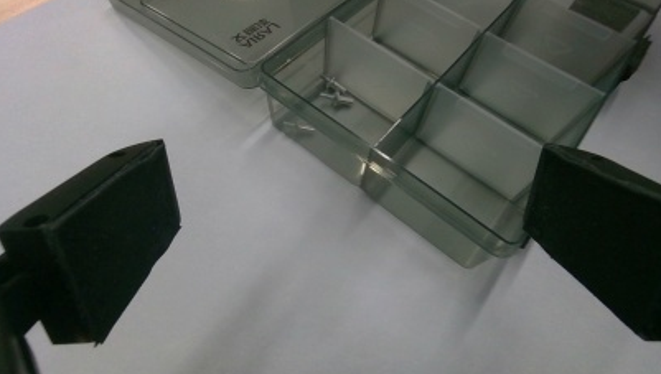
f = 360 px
Is point 412,229 nearer the camera than point 137,366 is? True or false?
=> False.
Give the range difference of point 287,210 relative to point 144,335.
=> My estimate is 30 millimeters.
How far away from the viewer does point 437,323 sit?
=> Roughly 154 millimeters from the viewpoint.
What's the camera depth reading for point 505,322?
=> 156 millimeters from the camera.
